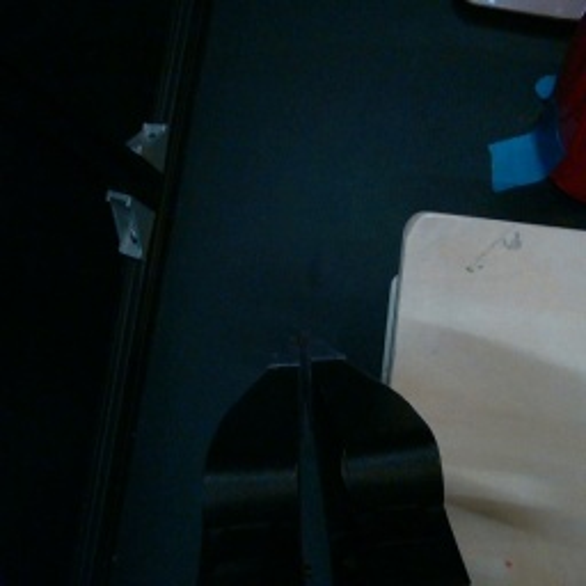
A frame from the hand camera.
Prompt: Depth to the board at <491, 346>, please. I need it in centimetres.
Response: About 12.2 centimetres.

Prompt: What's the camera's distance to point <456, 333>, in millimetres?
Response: 123 millimetres.

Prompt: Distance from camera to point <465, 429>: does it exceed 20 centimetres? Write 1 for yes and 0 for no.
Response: 0

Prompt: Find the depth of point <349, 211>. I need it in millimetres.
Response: Somewhere near 239 millimetres.

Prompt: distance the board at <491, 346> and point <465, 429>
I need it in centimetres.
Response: Around 2.3 centimetres.

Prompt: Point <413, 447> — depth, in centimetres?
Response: 7.3 centimetres, roughly.

